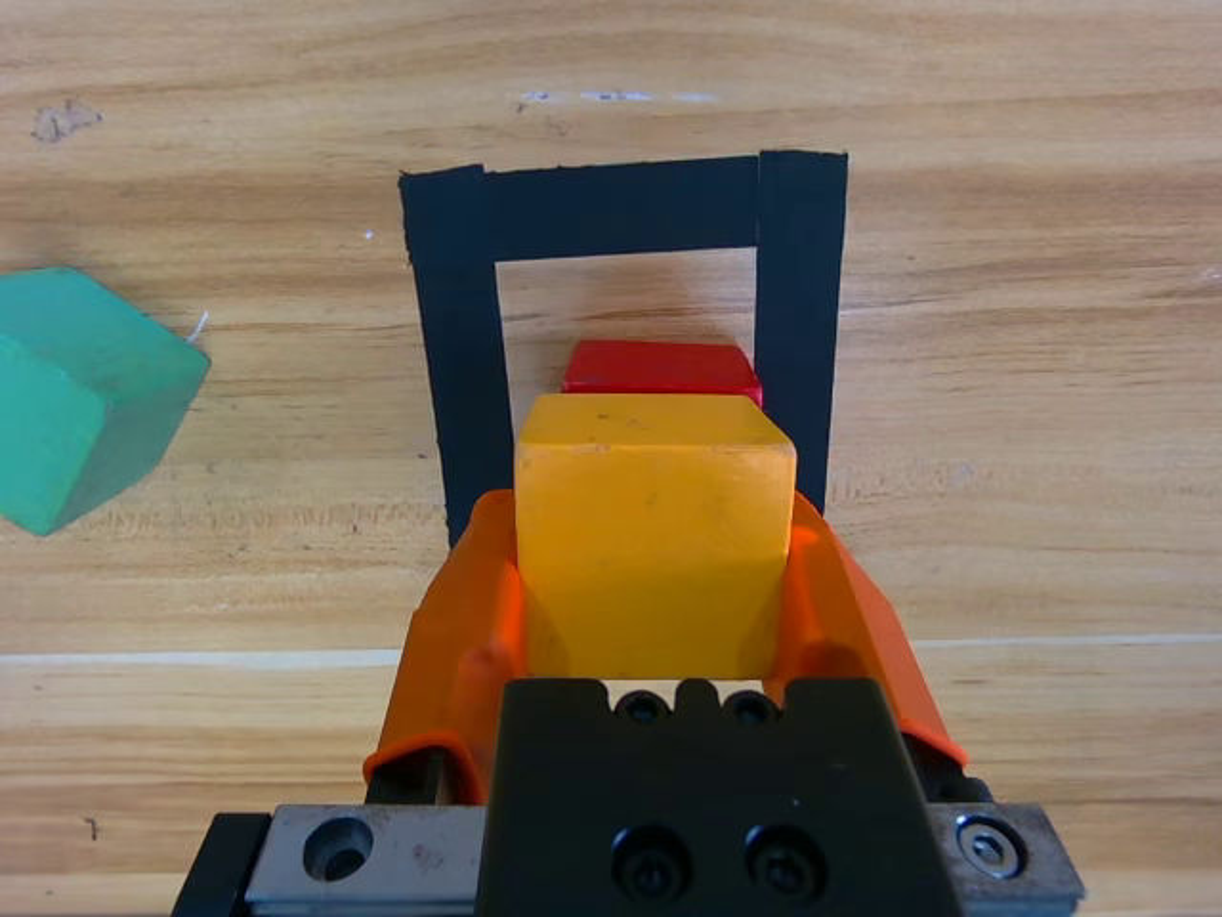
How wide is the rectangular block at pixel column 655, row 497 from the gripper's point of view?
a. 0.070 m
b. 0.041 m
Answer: b. 0.041 m
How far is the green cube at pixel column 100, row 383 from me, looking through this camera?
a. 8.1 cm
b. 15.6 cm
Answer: b. 15.6 cm
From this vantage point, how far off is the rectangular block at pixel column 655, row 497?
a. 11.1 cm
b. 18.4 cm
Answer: a. 11.1 cm
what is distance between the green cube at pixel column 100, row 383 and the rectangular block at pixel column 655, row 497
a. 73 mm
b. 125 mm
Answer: b. 125 mm
